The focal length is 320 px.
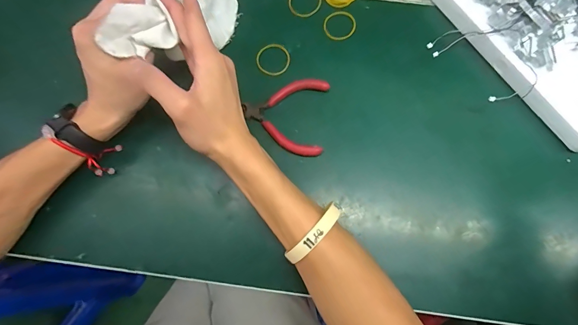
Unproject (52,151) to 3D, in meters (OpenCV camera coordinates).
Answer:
(-0.223, -0.011, 0.329)

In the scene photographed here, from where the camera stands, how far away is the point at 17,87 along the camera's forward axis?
0.467m

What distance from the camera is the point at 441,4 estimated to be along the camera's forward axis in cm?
37.3

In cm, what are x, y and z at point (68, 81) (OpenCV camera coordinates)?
(-30.3, -11.3, 47.7)

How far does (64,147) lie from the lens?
332mm

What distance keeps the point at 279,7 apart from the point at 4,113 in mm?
406

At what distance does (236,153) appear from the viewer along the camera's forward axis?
0.949 feet

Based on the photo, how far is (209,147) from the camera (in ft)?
0.944

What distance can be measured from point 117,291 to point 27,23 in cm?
73.6

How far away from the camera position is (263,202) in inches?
11.30

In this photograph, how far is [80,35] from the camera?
11.57 inches

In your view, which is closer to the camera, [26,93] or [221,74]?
[221,74]

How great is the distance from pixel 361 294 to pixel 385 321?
2.7cm

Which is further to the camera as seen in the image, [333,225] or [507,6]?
[507,6]

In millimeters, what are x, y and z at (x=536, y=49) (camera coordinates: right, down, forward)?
(264, -120, 315)

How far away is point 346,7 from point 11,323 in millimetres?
1034

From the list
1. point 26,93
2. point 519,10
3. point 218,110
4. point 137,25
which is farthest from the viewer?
point 26,93

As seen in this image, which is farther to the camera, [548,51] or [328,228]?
[548,51]

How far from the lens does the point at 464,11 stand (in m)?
0.361

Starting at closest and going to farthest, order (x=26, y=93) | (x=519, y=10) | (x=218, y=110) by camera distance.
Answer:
(x=218, y=110) < (x=519, y=10) < (x=26, y=93)

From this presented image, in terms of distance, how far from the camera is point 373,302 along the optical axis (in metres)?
0.260

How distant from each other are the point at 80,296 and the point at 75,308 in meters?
0.032

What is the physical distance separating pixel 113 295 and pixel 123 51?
33.23 inches
